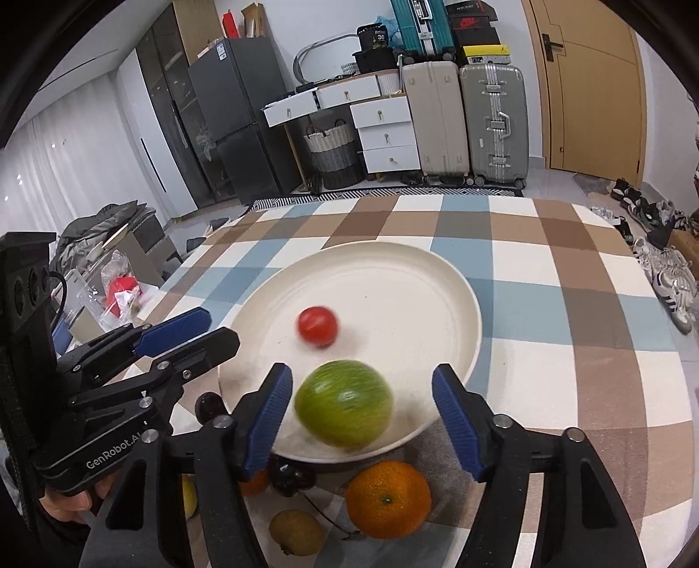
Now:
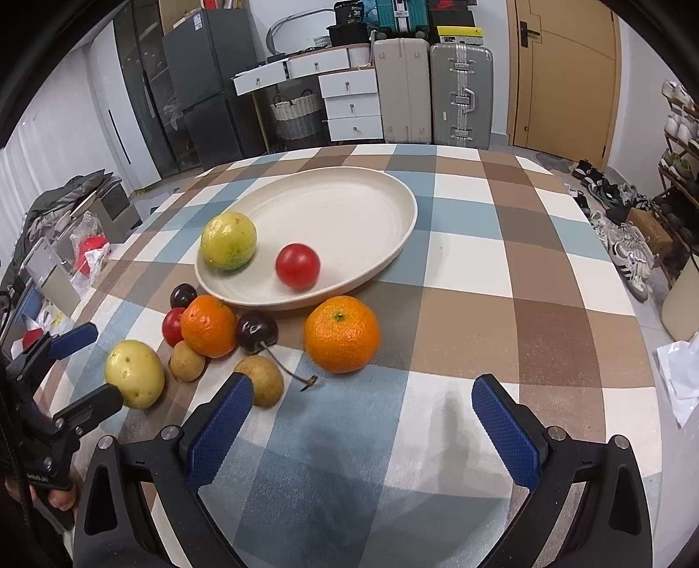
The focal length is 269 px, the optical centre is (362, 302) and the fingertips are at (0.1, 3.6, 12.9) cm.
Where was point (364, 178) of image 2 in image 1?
[410, 257]
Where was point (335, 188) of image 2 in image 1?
[377, 267]
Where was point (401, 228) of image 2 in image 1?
[461, 341]
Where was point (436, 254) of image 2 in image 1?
[499, 375]
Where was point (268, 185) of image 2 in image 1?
[298, 262]
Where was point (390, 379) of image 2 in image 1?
[442, 537]
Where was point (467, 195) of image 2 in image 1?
[530, 274]
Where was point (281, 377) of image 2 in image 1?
[320, 527]
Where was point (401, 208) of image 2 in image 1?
[460, 308]
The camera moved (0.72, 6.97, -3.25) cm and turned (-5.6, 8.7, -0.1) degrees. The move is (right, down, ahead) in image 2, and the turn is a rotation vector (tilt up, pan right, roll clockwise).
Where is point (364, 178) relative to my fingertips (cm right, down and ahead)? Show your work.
In image 1: (410, 257)
Lens distortion: too large to triangulate
Depth: about 26.2 cm
Right of the camera: about 0.2 cm
Down from the camera: about -13.1 cm
From the fingertips = (right, down, depth) - fingertips = (0.2, -13.1, 26.2) - (0.1, 3.6, 12.9) = (0.1, -16.7, 13.3) cm
If I closed now, would that point be between the fingertips? no
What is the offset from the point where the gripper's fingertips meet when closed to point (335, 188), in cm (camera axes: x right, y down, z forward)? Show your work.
In image 1: (377, 267)
Lens distortion: too large to triangulate
Depth: about 27.6 cm
Right of the camera: about -3.0 cm
Down from the camera: about -12.6 cm
From the fingertips = (right, down, depth) - fingertips = (-3.0, -12.6, 27.6) - (0.1, 3.6, 12.9) = (-3.1, -16.2, 14.7) cm
If I closed now, would that point be between the fingertips? no
